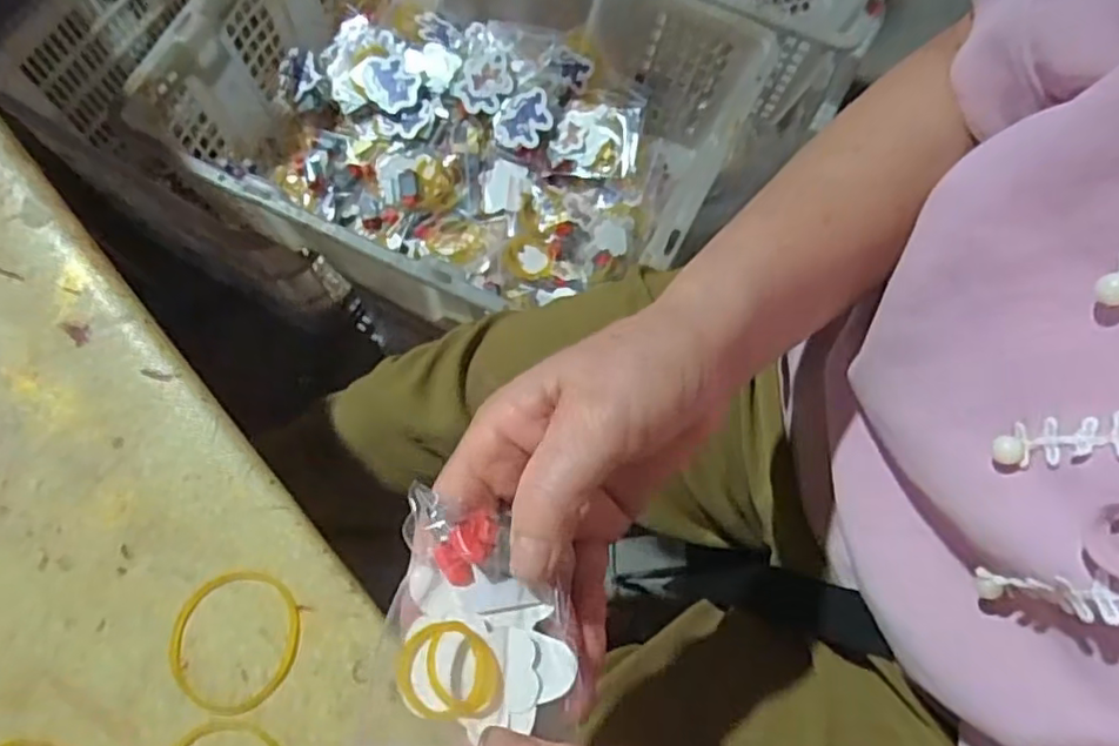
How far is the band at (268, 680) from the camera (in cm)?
27.4
